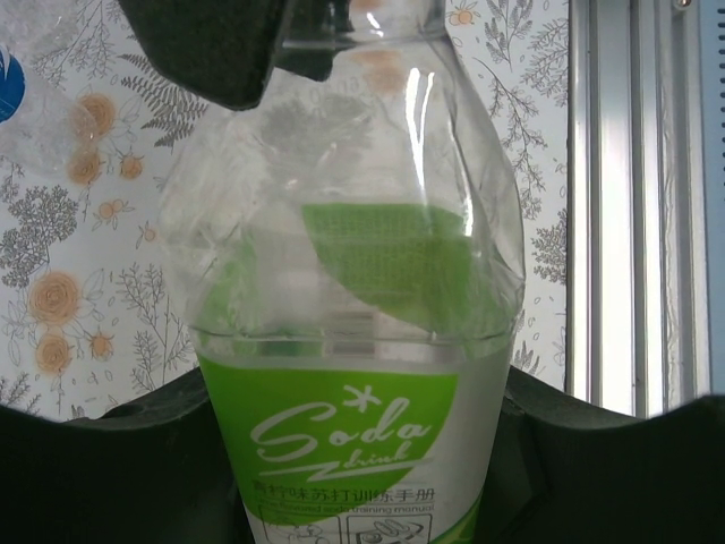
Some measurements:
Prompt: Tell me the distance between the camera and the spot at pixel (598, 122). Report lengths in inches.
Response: 12.7 inches

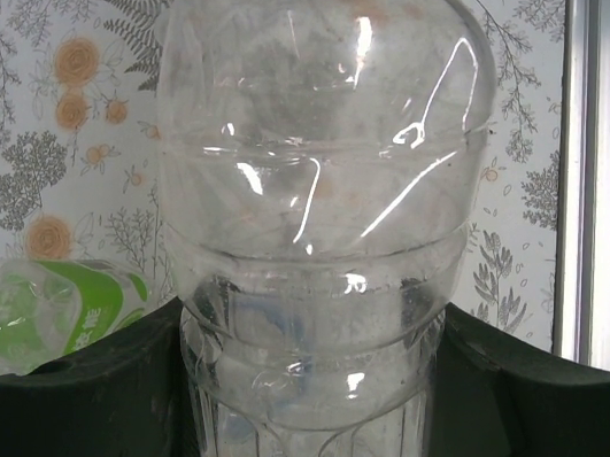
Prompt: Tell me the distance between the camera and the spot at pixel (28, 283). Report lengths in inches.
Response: 9.2 inches

